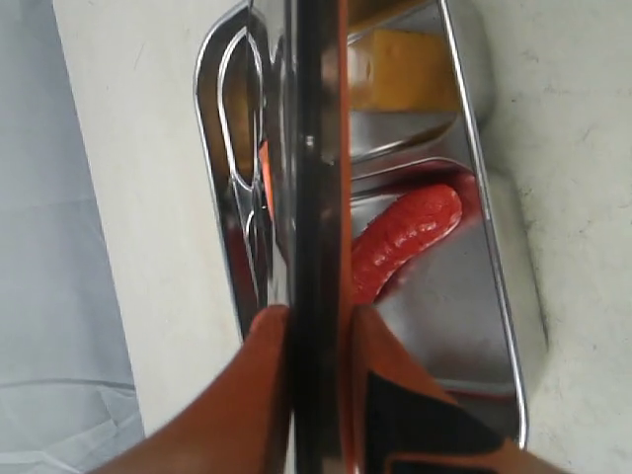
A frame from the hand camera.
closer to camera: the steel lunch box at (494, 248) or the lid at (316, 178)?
the lid
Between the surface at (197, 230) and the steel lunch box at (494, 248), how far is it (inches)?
9.1 in
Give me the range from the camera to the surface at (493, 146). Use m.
0.216 m
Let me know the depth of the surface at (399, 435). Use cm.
6.7 cm
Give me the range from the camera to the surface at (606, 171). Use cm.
19.0 cm
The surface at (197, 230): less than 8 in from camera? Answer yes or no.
no
